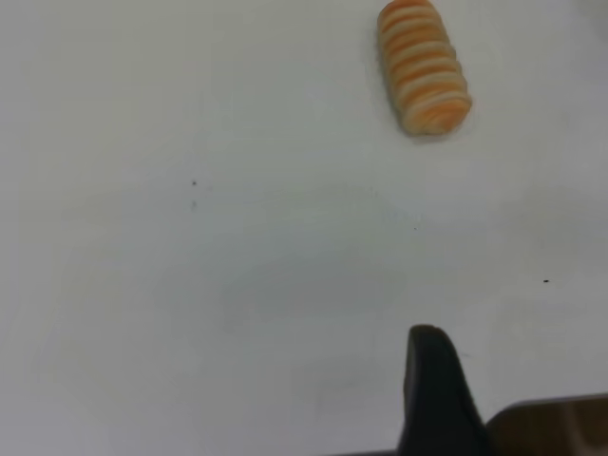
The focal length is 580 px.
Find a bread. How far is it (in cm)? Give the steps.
Position in the image: (423, 70)
Edges: (388, 78), (455, 53)
Apparent size = sqrt((455 - 388)^2 + (78 - 53)^2) = 72 px
Actual size ≈ 6.3 cm
Distance from the camera = focal length * actual size / apparent size = 580 * 6.3 / 72 = 50.8 cm
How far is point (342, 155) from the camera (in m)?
0.521
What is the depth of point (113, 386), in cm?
43.4
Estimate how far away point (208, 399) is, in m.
0.428
